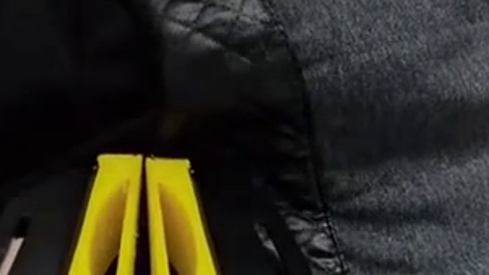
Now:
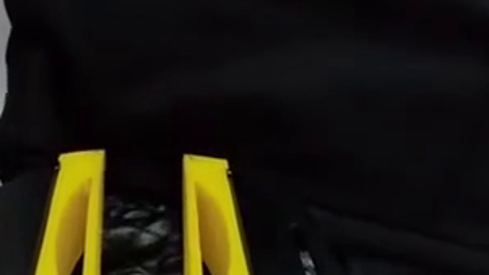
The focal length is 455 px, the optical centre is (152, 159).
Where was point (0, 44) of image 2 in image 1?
out of view
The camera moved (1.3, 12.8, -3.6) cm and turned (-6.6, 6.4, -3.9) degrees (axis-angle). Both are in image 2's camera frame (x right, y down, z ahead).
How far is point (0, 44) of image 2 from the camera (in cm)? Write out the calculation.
In image 1: out of view, so can't triangulate
Estimated depth ≈ 21.6 cm
